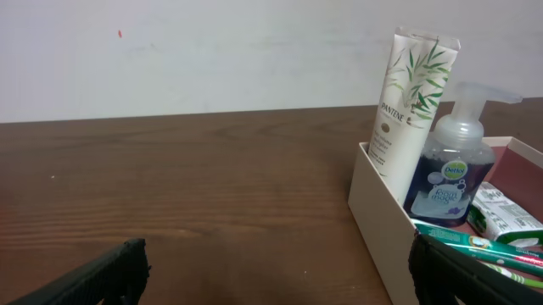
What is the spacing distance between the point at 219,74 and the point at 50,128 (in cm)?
35.9

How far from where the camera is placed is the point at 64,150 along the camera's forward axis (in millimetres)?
479

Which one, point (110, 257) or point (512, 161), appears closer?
point (110, 257)

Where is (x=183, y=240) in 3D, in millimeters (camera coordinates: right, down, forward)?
(-101, 99, 310)

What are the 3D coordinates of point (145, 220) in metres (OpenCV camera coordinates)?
(-0.157, 0.083, 0.336)

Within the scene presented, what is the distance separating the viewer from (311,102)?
62.5 cm

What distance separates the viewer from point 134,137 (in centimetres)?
51.7

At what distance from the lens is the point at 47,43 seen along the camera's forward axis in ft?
1.656

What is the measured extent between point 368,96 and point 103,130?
0.569 m

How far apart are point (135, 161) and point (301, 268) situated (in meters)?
0.324

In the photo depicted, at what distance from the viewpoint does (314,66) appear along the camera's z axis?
582 millimetres

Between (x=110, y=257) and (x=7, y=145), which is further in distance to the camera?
(x=7, y=145)

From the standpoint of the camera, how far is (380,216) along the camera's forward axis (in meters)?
0.258

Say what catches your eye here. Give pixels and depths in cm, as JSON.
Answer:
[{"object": "pump bottle", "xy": [455, 165], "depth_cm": 27.7}, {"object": "pale wall", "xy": [212, 51], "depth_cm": 54.4}, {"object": "tube", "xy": [414, 101], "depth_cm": 22.9}]

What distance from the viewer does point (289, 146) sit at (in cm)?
48.7

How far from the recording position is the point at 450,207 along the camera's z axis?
0.998 ft

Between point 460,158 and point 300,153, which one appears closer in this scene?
point 460,158

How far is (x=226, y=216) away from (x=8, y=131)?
20.43 inches
